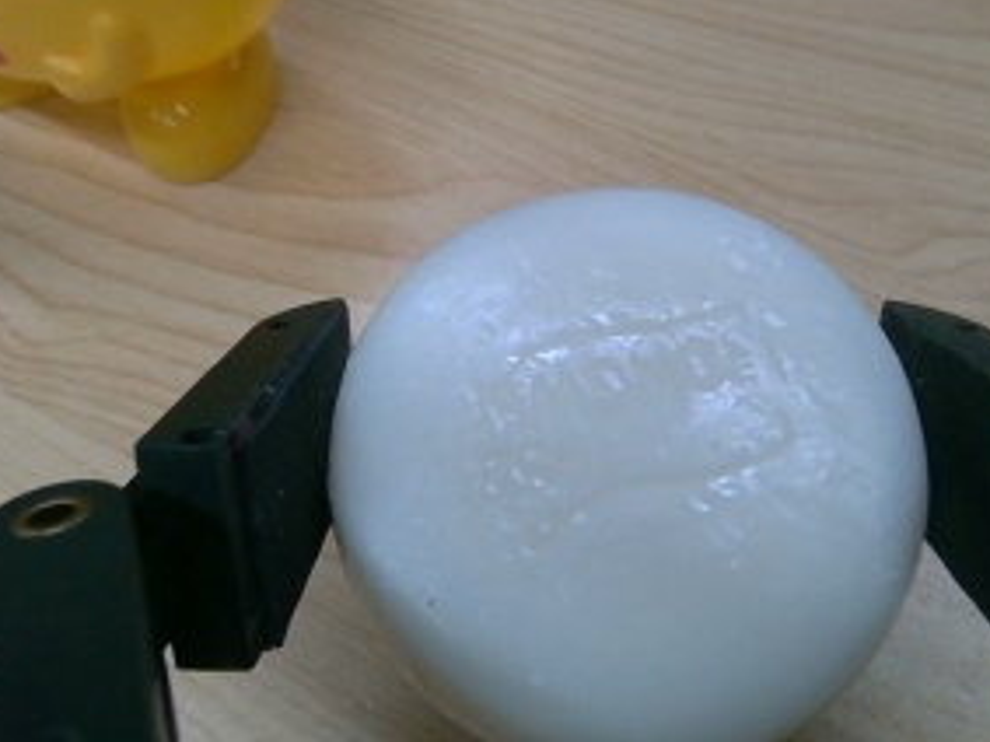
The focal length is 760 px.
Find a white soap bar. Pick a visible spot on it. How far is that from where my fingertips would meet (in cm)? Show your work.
Where the fingertips would meet: at (608, 366), depth ≈ 11.2 cm
White soap bar: at (627, 488), depth ≈ 7.3 cm
Ahead = object depth − fingertip depth = 7.3 − 11.2 = -3.9 cm
Right of the fingertips ≈ -0.1 cm
Down from the fingertips ≈ 1.0 cm
Straight-line distance = √(ahead² + right² + down²) = √((-3.9)² + (-0.1)² + 1.0²) = 4.0 cm
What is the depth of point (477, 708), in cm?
7.1
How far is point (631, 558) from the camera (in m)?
0.071
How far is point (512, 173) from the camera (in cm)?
17.0
